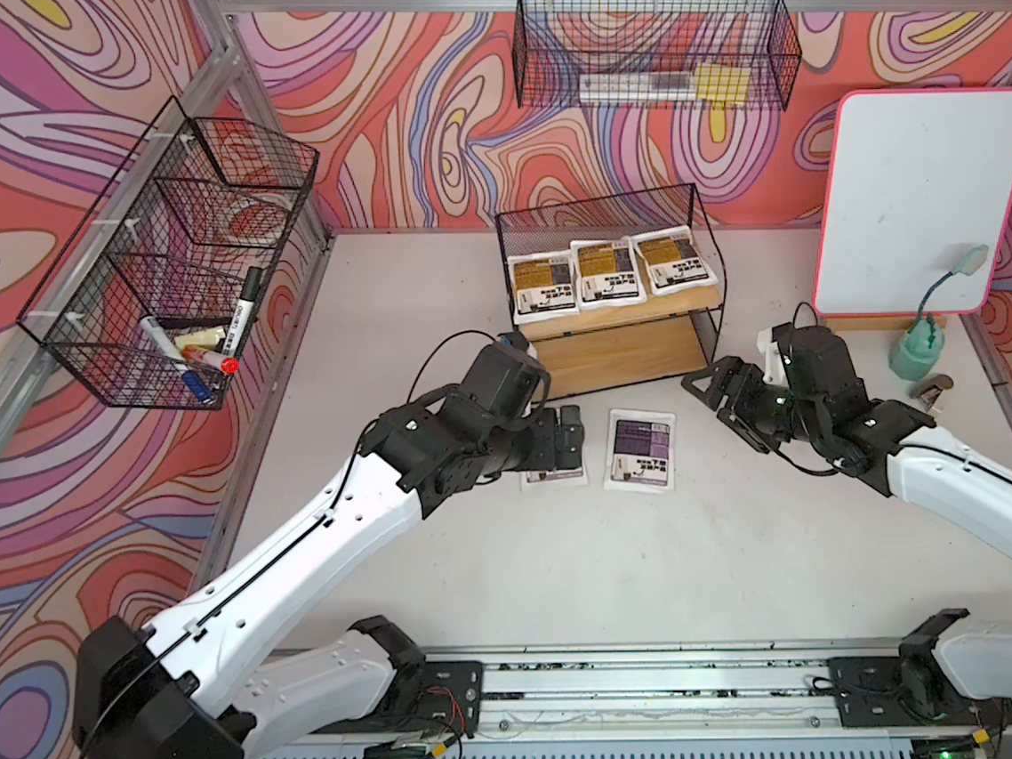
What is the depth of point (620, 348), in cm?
105.0
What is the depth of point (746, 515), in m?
0.894
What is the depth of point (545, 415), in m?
0.685
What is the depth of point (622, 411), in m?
0.974
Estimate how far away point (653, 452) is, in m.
0.933
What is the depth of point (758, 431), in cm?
75.0
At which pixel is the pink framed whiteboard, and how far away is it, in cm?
(904, 197), 96.3 cm
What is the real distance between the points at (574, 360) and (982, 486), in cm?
61.3
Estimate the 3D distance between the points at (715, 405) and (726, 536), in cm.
23.6
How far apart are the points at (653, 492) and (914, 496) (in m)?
0.402
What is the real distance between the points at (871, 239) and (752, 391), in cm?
38.6
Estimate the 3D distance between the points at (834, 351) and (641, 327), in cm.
31.3
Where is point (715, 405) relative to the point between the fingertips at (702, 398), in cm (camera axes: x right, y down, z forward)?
0.2, -0.6, -9.0
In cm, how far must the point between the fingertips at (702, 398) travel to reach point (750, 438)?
9.5
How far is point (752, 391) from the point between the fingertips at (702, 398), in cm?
10.3
